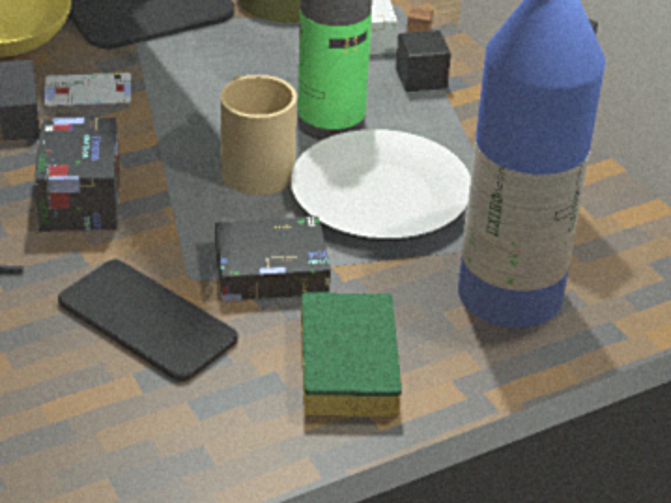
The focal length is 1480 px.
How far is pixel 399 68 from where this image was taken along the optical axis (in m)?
1.501

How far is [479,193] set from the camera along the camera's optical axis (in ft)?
3.820

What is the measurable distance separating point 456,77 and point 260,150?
28.7cm

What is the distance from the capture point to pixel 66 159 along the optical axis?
1280 millimetres

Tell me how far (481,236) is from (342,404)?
0.178 metres

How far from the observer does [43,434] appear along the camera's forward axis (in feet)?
3.630

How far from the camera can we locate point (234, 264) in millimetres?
1226

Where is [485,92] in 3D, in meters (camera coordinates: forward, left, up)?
(1.117, -0.112, 0.119)

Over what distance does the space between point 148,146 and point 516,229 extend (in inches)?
16.05

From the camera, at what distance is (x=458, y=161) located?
1.367m

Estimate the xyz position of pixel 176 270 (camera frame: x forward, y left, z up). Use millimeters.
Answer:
(1261, 136, -16)

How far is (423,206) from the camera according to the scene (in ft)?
4.383

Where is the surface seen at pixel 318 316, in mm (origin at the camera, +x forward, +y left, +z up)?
(1180, 13, -52)

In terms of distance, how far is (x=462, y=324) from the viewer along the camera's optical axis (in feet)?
4.011

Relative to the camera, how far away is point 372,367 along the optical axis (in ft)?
3.733
